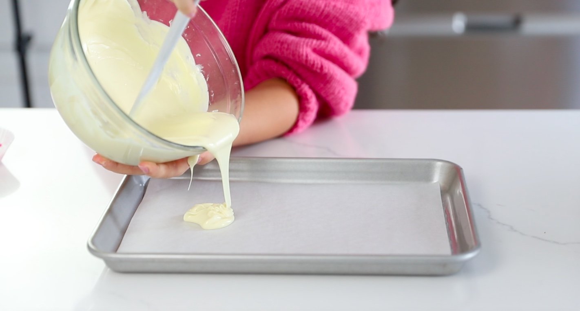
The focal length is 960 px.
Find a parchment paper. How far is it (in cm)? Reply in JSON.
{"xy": [293, 220], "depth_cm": 85.5}
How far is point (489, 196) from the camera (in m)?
0.92
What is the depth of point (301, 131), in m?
1.09
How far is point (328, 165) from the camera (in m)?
0.94
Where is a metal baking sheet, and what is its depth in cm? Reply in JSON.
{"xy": [291, 224], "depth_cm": 84.8}
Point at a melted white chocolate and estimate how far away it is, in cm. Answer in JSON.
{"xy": [210, 215], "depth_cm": 85.1}
